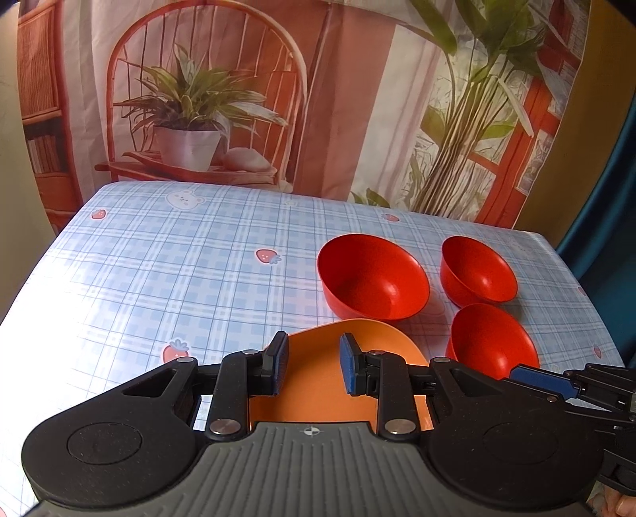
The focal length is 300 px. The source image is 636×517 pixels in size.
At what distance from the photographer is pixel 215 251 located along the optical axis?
0.343m

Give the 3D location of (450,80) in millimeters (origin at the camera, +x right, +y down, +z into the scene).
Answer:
(242, -326, 402)

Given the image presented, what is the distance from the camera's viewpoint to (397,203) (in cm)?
59.2

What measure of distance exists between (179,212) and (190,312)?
180mm

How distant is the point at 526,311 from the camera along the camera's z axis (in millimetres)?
360

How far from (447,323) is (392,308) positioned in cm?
7.7

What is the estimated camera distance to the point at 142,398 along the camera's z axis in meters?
0.063

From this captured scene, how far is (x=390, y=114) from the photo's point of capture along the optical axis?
1.517 ft

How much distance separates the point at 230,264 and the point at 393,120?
37.9 cm

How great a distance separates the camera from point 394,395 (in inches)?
2.90

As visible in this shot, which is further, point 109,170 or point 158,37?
point 109,170

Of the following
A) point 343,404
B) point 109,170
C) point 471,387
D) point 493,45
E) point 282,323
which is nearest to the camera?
point 471,387

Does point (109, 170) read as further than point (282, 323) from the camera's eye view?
Yes

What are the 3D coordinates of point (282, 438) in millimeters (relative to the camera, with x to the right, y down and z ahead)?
(-6, 37, 56)

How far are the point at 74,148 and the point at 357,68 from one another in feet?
2.130

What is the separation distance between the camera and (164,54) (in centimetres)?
37.6

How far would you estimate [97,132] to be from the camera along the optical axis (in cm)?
47.6

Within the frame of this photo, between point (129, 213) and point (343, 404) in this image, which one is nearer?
point (343, 404)

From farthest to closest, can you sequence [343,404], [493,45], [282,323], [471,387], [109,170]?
[109,170] > [493,45] > [282,323] > [343,404] > [471,387]

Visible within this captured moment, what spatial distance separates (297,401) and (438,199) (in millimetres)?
510

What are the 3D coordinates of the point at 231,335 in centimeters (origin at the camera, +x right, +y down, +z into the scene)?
(-7.6, 6.5, 26.8)

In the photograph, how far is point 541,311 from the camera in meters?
0.363

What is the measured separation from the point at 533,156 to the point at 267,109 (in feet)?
1.790
